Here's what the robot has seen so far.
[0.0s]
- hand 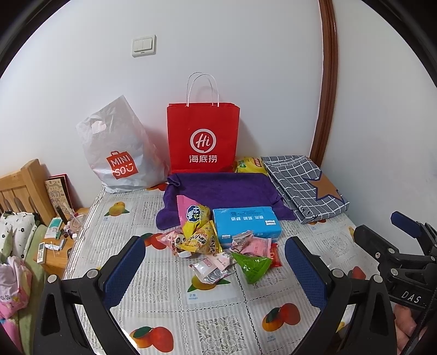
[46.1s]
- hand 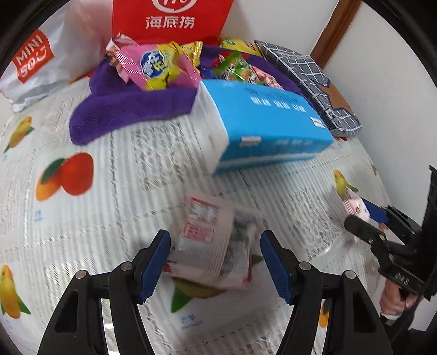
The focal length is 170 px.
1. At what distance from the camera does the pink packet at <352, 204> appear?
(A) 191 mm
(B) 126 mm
B
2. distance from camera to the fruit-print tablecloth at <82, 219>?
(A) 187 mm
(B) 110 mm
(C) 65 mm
B
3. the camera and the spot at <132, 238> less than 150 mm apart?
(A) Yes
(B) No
A
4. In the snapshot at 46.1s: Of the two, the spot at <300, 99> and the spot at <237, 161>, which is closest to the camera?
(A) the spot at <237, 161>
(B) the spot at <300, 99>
A
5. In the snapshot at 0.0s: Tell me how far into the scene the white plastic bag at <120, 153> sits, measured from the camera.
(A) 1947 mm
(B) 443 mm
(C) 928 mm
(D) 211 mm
B
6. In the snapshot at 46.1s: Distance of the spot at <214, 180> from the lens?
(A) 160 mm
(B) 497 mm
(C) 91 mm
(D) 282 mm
A
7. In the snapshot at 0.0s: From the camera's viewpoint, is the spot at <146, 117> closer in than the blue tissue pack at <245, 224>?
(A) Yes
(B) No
B
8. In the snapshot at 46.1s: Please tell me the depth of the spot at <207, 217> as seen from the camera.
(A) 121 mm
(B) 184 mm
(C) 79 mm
A
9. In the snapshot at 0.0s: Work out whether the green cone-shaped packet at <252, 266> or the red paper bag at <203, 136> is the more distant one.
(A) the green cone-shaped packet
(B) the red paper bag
B
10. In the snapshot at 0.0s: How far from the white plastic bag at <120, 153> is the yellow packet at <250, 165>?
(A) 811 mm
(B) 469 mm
B
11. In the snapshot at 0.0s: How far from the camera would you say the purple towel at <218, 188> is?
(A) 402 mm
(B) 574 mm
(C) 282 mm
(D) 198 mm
B
